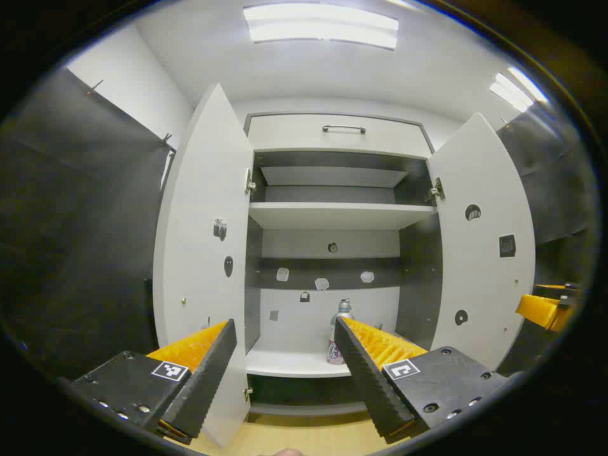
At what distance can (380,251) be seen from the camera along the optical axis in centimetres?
72.4

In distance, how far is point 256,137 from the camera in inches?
21.35

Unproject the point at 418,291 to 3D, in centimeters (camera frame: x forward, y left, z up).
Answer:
(51.1, -34.7, -21.3)

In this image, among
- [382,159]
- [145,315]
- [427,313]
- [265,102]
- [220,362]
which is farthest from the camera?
[265,102]

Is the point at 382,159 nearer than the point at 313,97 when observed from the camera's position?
Yes

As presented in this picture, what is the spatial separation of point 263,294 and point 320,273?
22.0 centimetres

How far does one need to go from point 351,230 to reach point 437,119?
6.823 ft

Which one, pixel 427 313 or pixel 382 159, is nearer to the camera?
pixel 427 313

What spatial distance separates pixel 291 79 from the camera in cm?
134.9

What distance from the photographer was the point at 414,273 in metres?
0.557

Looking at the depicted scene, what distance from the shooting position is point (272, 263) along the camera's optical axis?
0.703m

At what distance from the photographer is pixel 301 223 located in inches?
25.09

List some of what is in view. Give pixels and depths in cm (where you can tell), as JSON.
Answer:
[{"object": "metal handle", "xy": [344, 126], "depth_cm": 53.2}, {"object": "white cabinet", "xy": [337, 215], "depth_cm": 54.5}, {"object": "silver bottle", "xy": [335, 348]}]

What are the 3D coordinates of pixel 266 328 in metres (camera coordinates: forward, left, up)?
(0.645, 0.129, -0.415)

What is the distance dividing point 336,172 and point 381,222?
0.233 m

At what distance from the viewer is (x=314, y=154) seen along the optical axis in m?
0.534

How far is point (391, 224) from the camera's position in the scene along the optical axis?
2.090 ft

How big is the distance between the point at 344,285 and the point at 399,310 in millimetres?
233
